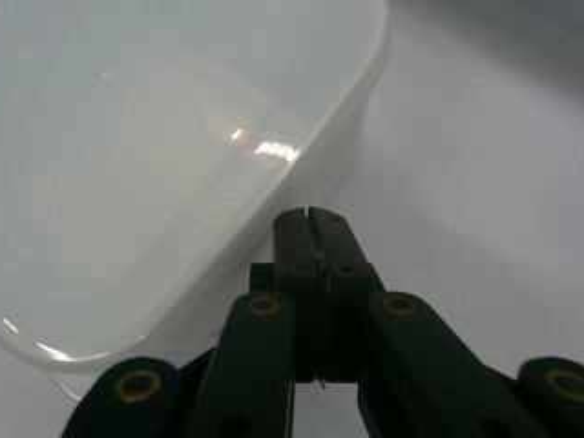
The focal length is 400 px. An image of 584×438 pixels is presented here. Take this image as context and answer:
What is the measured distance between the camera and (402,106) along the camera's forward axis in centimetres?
15.6

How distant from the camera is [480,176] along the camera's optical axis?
14.5cm

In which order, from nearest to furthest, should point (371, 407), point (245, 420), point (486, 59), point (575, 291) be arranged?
point (245, 420)
point (371, 407)
point (575, 291)
point (486, 59)

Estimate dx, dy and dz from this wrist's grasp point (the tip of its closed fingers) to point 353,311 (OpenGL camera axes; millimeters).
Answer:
(9, -12, 34)

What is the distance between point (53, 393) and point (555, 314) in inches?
6.92

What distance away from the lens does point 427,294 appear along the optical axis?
13.6 cm

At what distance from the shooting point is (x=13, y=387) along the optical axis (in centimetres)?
14.3

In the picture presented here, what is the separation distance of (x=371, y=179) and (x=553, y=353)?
80 millimetres

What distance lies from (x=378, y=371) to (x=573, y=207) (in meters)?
0.110

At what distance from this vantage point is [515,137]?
147 mm

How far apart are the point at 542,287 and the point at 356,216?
64 millimetres

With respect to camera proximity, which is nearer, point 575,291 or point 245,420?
point 245,420

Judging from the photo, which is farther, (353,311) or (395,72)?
(395,72)

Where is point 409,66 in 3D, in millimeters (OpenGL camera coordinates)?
(47, 61, -160)

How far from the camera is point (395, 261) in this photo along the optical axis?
0.461 ft

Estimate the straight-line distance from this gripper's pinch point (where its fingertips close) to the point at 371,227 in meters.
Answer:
0.041

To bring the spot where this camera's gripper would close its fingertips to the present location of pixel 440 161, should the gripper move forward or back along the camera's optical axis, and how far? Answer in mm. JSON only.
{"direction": "forward", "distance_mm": 36}

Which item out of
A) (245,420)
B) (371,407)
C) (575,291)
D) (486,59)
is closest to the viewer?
(245,420)

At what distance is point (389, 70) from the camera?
0.161 m

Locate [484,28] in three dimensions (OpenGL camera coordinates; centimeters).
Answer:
(7.7, 7.6, -16.1)

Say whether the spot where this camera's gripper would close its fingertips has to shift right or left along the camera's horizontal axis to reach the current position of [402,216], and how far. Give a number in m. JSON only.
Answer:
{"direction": "right", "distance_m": 0.036}

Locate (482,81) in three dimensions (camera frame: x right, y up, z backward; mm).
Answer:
(73, 53, -155)

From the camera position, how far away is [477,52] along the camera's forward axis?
158 millimetres

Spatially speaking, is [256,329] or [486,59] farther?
[486,59]

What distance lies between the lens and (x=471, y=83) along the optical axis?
15.5 cm

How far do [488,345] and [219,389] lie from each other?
0.107 meters

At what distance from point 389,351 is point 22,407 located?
0.146 m
